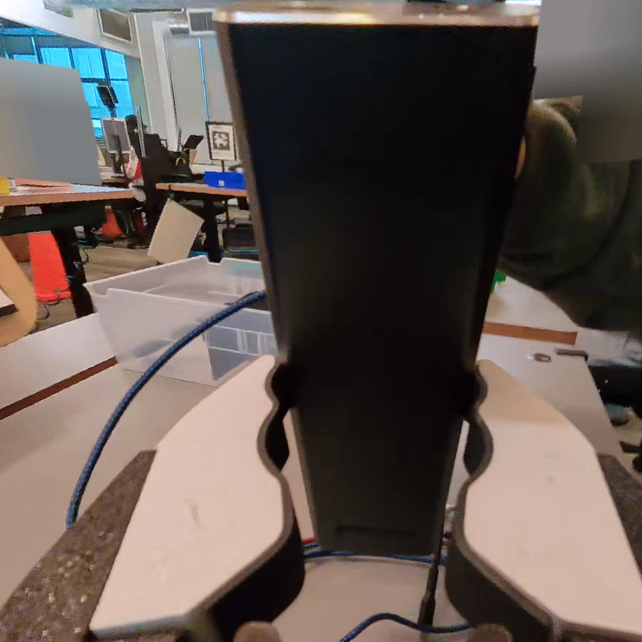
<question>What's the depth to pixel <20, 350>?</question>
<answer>62.7 centimeters.</answer>
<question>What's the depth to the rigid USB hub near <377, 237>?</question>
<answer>9.2 centimeters.</answer>
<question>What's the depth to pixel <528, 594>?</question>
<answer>5.4 centimeters.</answer>
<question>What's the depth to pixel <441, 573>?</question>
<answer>25.1 centimeters.</answer>
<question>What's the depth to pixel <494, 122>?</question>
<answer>7.7 centimeters.</answer>
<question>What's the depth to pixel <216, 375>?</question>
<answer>51.4 centimeters.</answer>
